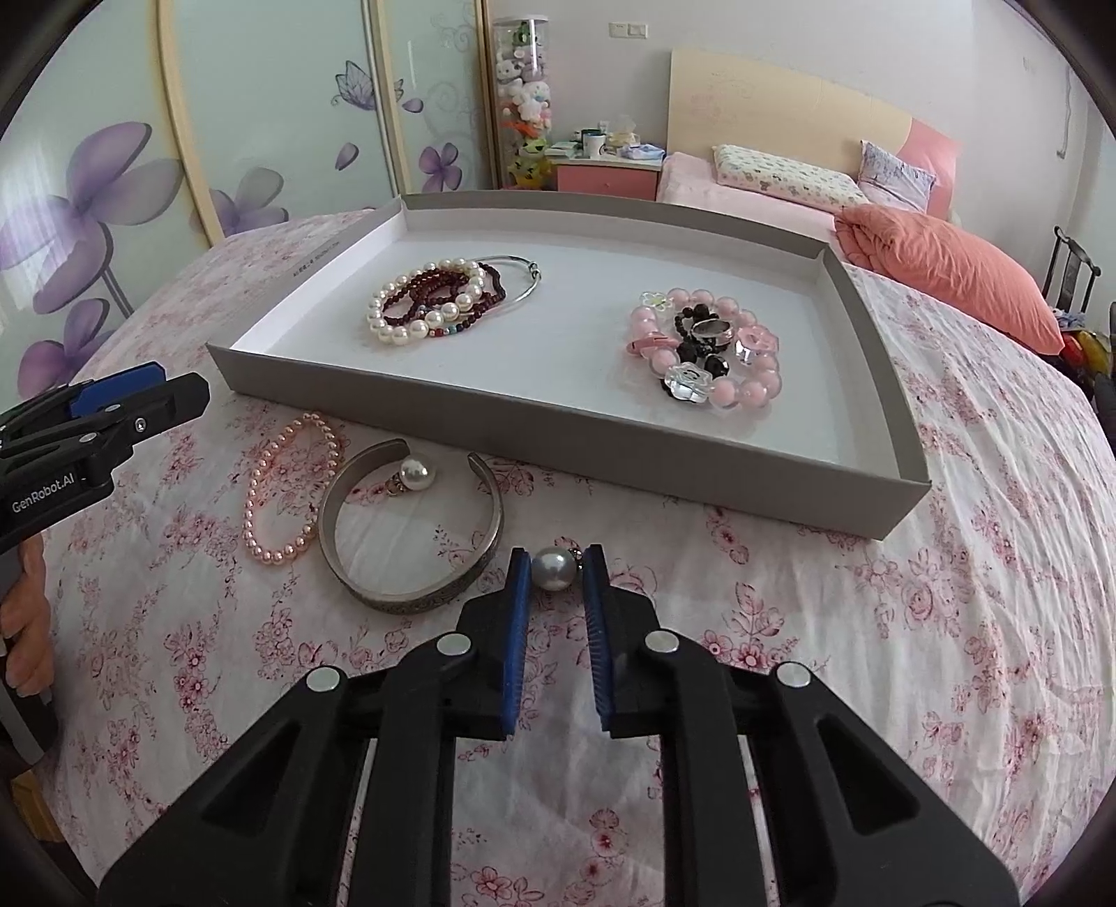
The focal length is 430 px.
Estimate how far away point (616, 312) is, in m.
0.214
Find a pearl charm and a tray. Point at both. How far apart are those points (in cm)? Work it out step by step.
Pearl charm: at (556, 565), depth ≈ 11.9 cm
Tray: at (544, 385), depth ≈ 18.0 cm
Gap across the image ≈ 6.0 cm
Depth gap = 18.0 − 11.9 = 6.1 cm
Distance = √(gap across the image² + depth gap²) = √(6.0² + 6.1²) = 8.6 cm
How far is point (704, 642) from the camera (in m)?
0.112
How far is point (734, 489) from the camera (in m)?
0.128
